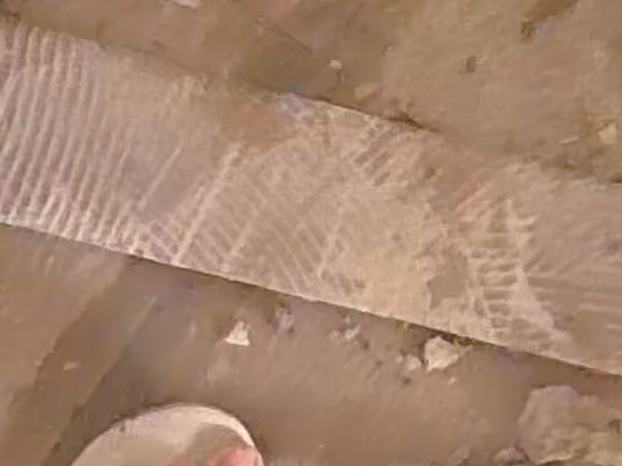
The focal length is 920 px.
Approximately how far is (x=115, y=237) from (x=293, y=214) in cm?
8.5

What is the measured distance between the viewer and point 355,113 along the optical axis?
18.00 inches

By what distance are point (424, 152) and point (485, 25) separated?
7.5cm

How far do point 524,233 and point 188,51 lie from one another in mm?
191

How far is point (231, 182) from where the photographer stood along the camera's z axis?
0.45m

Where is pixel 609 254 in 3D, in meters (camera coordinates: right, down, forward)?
(0.150, 0.011, 0.454)

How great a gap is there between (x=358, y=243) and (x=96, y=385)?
0.491 feet

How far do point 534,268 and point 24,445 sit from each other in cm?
26.9

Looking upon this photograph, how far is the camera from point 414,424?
470mm

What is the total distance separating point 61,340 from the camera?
0.47m

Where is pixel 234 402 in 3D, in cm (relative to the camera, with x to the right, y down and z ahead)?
(-3.8, 8.5, 46.4)

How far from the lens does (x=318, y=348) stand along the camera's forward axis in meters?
0.47

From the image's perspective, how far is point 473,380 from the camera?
468 mm

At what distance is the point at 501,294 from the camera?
17.79 inches

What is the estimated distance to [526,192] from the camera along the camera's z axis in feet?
1.50

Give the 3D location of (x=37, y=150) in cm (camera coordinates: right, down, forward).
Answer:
(-13.1, -4.0, 44.7)

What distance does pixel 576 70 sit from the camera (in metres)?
0.47

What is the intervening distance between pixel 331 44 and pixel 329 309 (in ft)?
0.44
